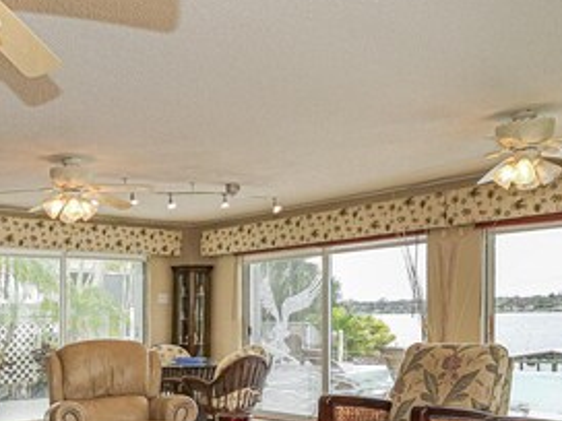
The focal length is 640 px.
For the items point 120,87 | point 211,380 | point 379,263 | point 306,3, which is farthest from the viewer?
point 379,263

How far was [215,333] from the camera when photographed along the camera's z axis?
790 centimetres

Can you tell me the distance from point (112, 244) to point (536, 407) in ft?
14.6

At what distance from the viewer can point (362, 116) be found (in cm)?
397

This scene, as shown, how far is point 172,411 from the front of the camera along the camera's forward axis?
431cm

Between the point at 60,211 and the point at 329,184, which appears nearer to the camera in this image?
the point at 60,211

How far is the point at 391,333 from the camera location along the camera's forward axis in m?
6.67

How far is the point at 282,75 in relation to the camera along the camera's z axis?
10.5 ft

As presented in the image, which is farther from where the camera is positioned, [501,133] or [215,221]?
[215,221]

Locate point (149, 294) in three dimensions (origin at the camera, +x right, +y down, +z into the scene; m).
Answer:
(-1.64, 1.04, 7.81)

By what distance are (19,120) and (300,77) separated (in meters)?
1.61

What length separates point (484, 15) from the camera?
2747 millimetres

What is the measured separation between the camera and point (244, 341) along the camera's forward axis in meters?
7.73

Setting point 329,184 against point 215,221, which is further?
point 215,221

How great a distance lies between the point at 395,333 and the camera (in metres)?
6.63

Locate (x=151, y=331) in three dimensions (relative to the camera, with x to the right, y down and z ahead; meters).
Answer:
(-1.60, 1.50, 7.74)

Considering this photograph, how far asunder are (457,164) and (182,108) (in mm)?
2622

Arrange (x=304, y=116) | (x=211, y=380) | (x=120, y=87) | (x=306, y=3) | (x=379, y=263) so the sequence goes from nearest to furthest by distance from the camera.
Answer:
(x=306, y=3) < (x=120, y=87) < (x=304, y=116) < (x=211, y=380) < (x=379, y=263)

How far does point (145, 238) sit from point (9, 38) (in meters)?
5.87

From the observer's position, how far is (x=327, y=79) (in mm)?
3294

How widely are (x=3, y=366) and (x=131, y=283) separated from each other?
194 cm

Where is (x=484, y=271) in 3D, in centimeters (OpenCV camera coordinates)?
(165, 55, 595)

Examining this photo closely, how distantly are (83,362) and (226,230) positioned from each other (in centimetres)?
349
